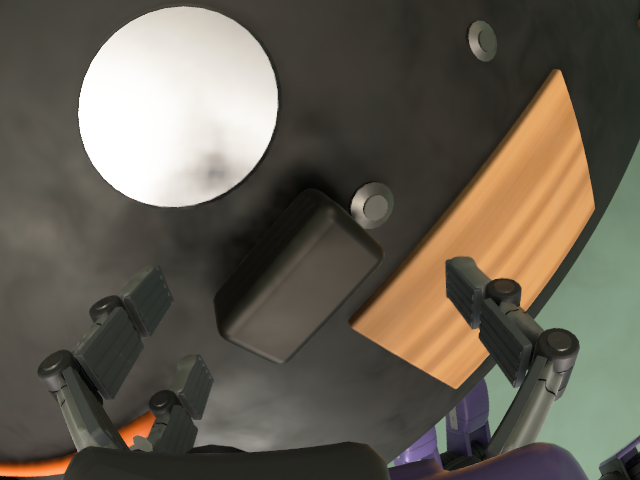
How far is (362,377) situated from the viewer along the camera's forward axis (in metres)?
0.265

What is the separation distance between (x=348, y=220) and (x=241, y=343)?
82mm

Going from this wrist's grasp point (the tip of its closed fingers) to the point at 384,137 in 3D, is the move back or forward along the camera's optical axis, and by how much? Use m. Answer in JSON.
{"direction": "forward", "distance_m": 0.034}

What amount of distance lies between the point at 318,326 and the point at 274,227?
0.057m

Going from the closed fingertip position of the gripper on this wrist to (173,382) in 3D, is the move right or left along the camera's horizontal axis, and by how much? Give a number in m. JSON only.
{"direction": "left", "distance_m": 0.068}

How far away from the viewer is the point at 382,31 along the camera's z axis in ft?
0.520

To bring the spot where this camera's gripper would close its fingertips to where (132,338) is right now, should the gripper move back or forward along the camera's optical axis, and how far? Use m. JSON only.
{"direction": "back", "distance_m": 0.045}

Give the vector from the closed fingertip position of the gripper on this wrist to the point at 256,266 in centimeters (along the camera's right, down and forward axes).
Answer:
(-2.8, -1.8, 1.1)

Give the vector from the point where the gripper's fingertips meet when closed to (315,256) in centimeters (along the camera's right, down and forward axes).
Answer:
(0.1, -2.4, 0.2)

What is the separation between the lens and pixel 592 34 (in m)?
0.216

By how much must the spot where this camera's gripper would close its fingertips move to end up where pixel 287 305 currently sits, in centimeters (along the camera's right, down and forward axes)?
(-1.2, 0.1, 0.8)

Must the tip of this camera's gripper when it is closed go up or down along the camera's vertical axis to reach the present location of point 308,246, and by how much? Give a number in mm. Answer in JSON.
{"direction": "up", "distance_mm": 28}

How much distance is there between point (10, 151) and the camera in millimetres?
112

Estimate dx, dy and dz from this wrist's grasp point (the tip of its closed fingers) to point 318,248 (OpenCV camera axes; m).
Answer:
(0.003, -0.027, 0.001)

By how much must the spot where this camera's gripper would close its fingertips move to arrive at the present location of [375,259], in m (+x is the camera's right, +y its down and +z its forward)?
(0.032, -0.021, 0.015)

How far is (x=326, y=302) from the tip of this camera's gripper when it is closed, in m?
0.017

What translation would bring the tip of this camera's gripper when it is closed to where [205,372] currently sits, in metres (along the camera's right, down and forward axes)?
(-0.058, 0.039, 0.008)

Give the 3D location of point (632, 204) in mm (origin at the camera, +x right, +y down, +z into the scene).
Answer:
(1816, -206, 1298)

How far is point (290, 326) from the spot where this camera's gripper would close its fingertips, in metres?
0.022

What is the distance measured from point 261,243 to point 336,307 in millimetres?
52
